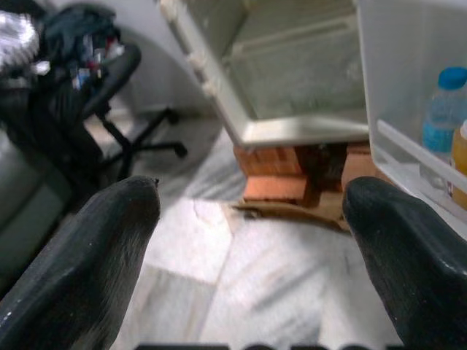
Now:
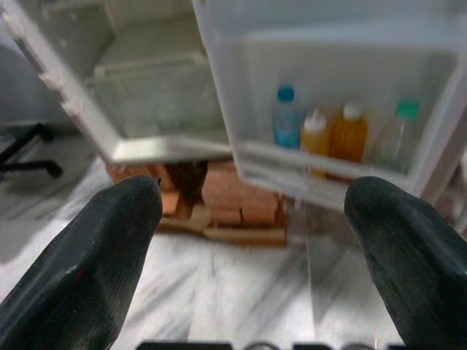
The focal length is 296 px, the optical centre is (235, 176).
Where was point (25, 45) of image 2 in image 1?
[176, 27]
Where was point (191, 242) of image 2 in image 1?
[320, 232]
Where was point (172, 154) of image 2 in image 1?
[305, 136]
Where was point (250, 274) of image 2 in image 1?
hidden
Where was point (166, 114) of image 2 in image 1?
[301, 92]
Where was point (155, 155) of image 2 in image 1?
[285, 137]
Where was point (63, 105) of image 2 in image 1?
[203, 86]
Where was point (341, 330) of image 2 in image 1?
out of view
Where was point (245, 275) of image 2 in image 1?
hidden
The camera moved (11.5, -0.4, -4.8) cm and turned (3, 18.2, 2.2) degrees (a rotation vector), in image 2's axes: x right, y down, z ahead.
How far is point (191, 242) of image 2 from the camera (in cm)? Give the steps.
Same point in image 1: (320, 232)
Lens distortion: small
With the camera's turn undone = (320, 232) rotated by (-3, -18.2, -2.2) degrees = (226, 244)
Parallax in x = 226 - 191 = 35 px
Pixels from centre = 226 - 235 = -9 px
Depth = (focal length * move right - pixels from centre * move ahead) / parallax = (296 * 11.5 - (-9) * (-4.8)) / 35 = (3404 - 43.2) / 35 = 3360.8 / 35 = 96.0 cm
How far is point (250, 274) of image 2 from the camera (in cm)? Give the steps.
Same point in image 1: hidden, so can't triangulate
Estimated depth ≈ 84.7 cm
